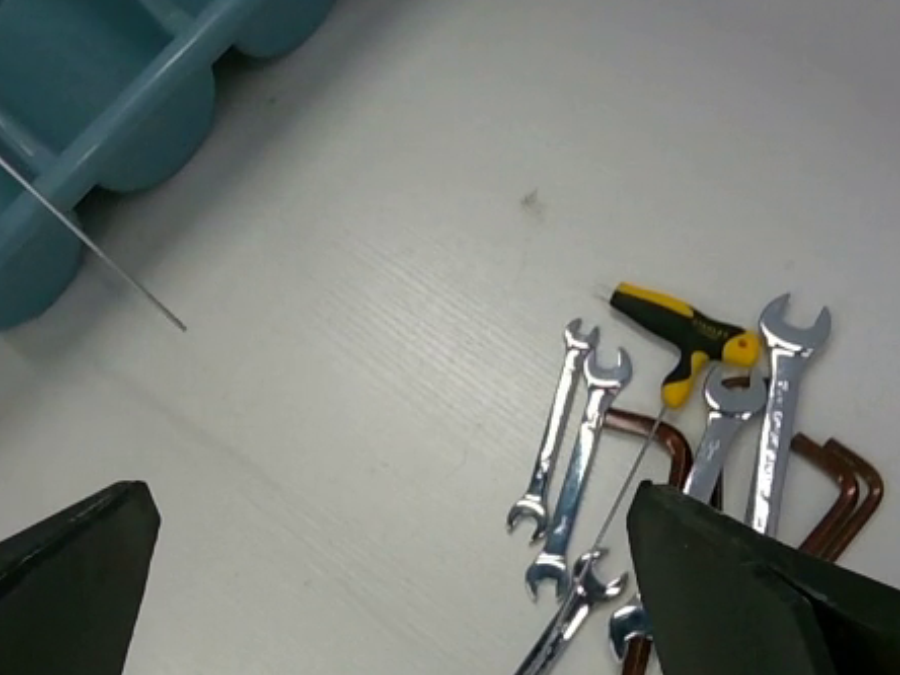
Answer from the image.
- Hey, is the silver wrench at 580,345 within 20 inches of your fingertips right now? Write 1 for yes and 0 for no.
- 1
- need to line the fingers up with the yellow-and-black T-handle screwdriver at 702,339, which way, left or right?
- right
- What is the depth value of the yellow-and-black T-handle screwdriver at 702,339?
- roughly 15.7 inches
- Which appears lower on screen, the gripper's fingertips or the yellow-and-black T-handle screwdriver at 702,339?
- the gripper's fingertips
